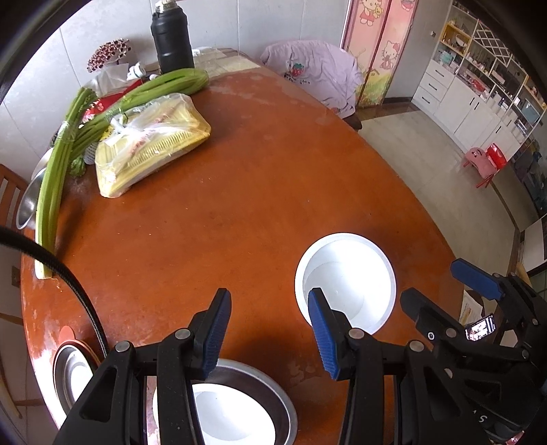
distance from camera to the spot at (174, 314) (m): 0.221
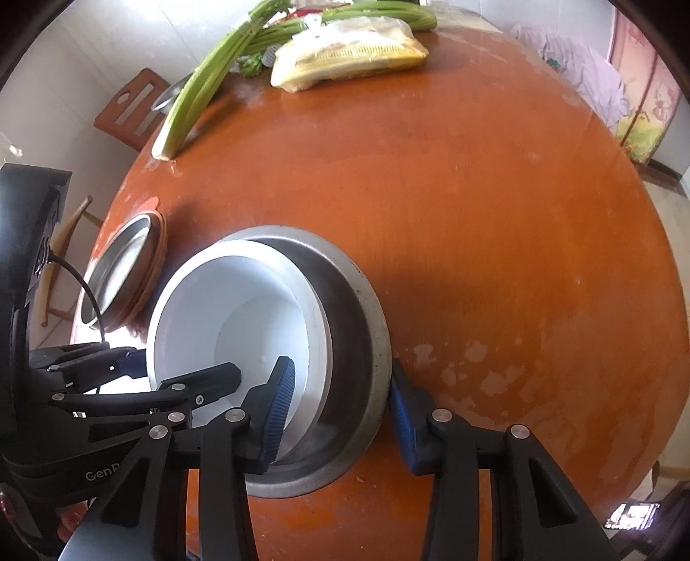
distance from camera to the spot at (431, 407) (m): 0.084
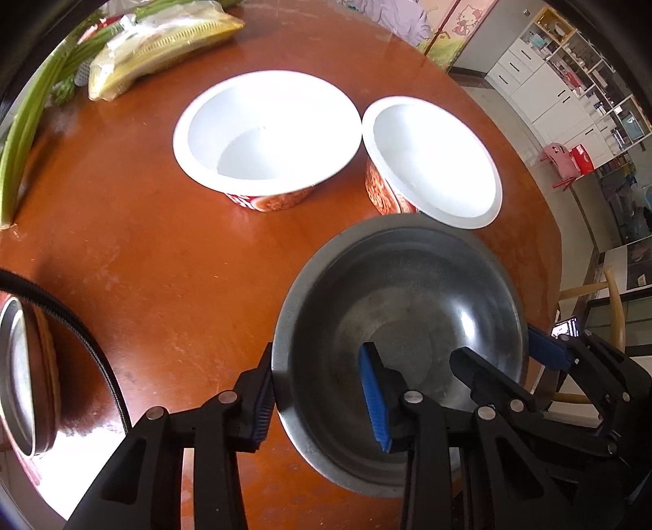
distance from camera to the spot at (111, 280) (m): 0.134
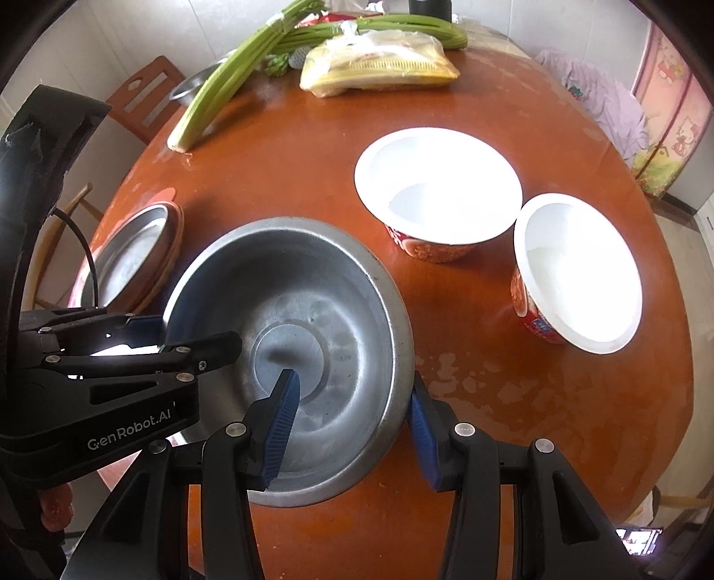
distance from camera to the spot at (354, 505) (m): 0.140
